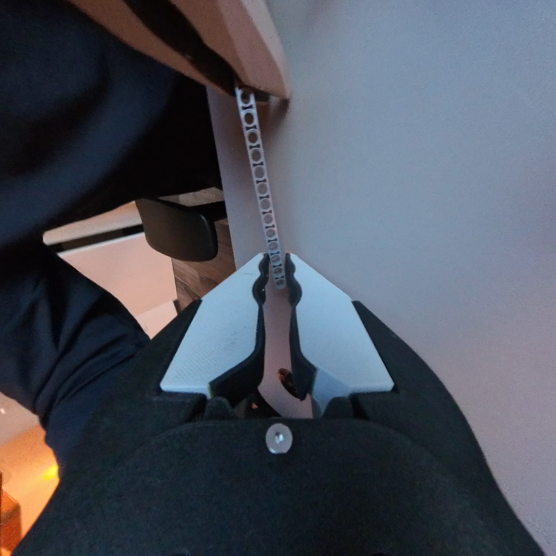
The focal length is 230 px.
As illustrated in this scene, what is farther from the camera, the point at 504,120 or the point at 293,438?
the point at 504,120

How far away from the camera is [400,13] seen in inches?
3.18

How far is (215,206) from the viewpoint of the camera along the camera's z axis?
50.0cm

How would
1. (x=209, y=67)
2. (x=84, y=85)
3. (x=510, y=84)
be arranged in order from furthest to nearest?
(x=84, y=85) → (x=209, y=67) → (x=510, y=84)

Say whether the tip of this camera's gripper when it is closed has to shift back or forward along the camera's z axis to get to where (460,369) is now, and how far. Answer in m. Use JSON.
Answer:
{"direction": "back", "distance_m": 0.038}

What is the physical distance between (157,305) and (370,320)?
271.5 cm

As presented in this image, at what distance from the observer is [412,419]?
57 mm

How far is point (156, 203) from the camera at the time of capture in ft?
1.181

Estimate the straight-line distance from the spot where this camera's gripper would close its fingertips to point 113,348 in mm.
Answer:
249

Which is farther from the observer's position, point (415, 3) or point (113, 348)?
point (113, 348)

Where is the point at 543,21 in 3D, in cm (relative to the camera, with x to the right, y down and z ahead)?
(7.1, -6.9, 6.3)

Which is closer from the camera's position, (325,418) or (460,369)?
(325,418)

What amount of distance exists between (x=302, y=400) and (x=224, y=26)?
0.872 ft

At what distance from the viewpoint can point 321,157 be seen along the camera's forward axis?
0.398 feet

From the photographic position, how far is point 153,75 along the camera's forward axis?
19.8cm

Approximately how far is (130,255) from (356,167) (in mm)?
2320

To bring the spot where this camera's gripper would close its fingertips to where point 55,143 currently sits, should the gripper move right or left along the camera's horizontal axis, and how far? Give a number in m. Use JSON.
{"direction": "left", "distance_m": 0.181}

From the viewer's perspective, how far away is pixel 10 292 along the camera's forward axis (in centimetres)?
23.0

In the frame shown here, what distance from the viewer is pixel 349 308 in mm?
91

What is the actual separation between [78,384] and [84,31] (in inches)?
12.09

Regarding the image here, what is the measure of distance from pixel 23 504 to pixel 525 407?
5642 mm

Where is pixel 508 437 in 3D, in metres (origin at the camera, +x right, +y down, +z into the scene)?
(0.110, 0.076, 0.111)

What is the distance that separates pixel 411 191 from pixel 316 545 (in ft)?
0.371

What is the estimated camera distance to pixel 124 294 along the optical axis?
2.108 m

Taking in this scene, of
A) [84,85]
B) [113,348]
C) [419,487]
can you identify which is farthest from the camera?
[113,348]

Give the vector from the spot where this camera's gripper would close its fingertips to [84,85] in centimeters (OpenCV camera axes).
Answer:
(-14.9, -13.4, 2.7)

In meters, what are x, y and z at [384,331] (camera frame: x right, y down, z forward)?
(0.037, 0.019, 0.081)
